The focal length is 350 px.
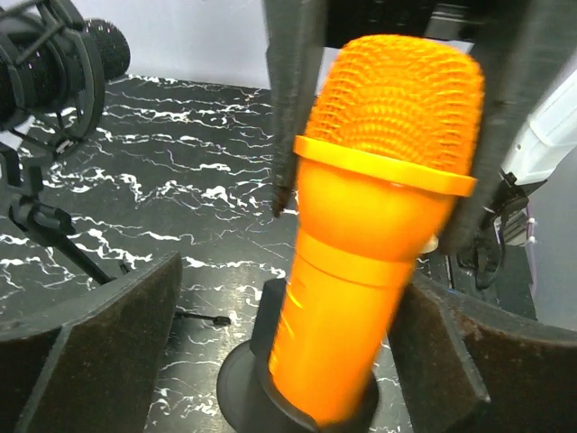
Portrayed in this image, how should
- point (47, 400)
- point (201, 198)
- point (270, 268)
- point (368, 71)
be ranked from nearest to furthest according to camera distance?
1. point (47, 400)
2. point (368, 71)
3. point (270, 268)
4. point (201, 198)

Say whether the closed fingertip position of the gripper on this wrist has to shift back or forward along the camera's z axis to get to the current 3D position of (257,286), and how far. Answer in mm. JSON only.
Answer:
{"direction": "forward", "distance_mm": 365}

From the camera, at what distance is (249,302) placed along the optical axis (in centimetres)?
50.2

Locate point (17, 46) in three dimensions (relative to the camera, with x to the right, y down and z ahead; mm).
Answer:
(-120, -79, 159)

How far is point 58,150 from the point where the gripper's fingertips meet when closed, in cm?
13.5

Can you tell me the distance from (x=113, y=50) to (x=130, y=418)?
22.5 centimetres

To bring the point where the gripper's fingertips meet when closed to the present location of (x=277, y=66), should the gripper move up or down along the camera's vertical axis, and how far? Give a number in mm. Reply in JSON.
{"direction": "up", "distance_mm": 61}

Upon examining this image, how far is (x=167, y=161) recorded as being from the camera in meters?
0.61

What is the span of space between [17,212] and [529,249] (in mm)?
677

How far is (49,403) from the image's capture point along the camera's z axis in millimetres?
67

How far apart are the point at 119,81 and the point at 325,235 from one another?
2.449ft

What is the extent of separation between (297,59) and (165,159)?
1.838ft

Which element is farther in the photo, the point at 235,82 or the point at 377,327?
the point at 235,82

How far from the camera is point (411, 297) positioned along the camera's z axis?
109 mm

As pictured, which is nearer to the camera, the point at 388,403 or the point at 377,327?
the point at 377,327

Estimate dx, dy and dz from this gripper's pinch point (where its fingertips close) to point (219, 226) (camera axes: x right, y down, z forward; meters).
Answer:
(-0.096, -0.006, 0.408)

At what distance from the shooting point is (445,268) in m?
0.55

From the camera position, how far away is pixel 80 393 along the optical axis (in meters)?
0.08

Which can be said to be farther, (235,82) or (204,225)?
(235,82)

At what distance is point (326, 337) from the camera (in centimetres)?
10.0

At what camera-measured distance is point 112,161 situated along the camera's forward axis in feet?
1.98

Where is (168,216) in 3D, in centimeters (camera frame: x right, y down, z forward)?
(-18.0, -0.4, 56.0)

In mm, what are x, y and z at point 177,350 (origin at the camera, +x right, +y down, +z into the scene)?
(-138, 173, 465)

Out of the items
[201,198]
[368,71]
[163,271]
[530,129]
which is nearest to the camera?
[368,71]

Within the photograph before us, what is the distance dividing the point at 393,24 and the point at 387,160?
3.16 inches

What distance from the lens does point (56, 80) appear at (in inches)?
7.20

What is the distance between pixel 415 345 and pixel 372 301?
0.03 m
